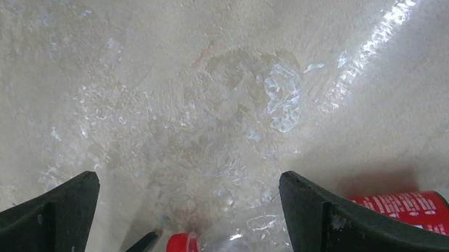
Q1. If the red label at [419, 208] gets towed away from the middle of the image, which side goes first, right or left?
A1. right

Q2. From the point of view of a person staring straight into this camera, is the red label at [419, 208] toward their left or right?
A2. left

